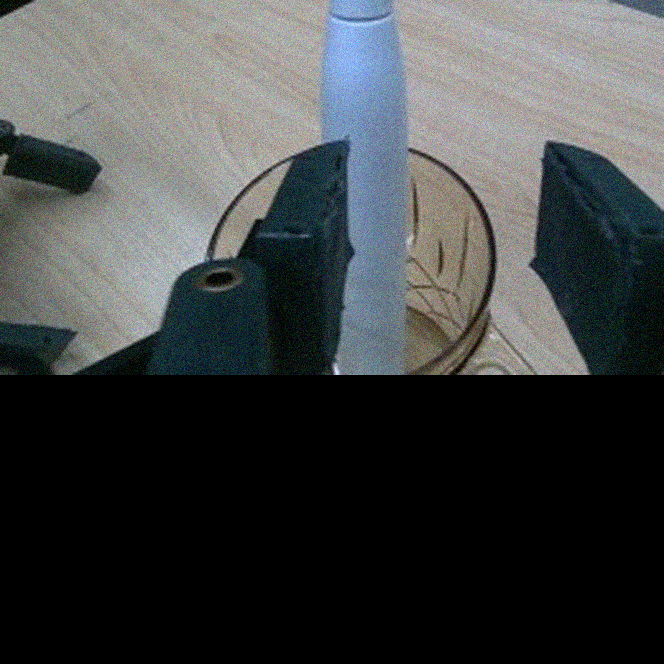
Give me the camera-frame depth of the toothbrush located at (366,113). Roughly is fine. Around 0.14 meters
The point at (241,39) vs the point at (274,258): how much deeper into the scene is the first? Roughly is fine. Around 0.31 meters
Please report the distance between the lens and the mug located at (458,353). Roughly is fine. Around 0.13 meters
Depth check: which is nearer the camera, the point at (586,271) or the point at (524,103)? The point at (586,271)
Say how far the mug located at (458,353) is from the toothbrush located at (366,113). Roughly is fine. Around 0.06 meters
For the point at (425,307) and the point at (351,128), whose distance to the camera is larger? The point at (425,307)
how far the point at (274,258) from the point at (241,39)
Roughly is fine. Around 0.33 meters
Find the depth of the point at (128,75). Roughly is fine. Around 0.37 meters
